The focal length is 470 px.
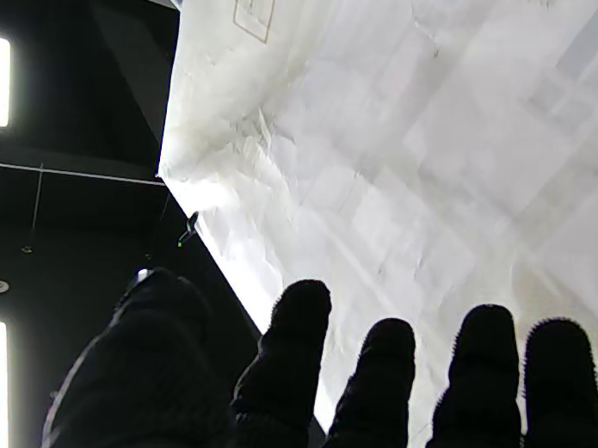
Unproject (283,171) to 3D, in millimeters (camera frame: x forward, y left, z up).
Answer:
(937, 28, 102)

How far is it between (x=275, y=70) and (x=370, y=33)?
247 mm

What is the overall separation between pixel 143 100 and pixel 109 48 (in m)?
0.74

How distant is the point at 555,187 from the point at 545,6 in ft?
0.76

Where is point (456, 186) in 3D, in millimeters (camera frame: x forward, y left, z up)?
(659, -226, 54)

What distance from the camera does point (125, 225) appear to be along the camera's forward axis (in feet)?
12.04

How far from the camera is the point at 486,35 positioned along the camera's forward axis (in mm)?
631

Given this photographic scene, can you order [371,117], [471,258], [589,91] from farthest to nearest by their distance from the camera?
[371,117]
[471,258]
[589,91]

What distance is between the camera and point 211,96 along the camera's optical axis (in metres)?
1.12

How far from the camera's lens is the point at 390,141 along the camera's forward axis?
742mm

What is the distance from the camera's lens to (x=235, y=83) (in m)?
1.05

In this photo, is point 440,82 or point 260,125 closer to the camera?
point 440,82

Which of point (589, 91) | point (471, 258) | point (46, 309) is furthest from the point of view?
point (46, 309)

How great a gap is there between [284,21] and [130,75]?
375.8 centimetres

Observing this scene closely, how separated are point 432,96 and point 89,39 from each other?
186.04 inches

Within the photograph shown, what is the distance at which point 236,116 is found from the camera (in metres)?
1.06

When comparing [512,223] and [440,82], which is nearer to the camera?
[512,223]

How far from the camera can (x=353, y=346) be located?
80.7 cm

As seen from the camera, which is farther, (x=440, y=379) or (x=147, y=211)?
(x=147, y=211)

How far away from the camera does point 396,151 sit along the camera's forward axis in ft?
2.41

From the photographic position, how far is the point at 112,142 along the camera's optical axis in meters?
4.25

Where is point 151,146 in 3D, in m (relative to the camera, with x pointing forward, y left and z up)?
(3.850, 1.151, 0.607)

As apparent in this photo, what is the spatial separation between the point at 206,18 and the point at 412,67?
0.53m
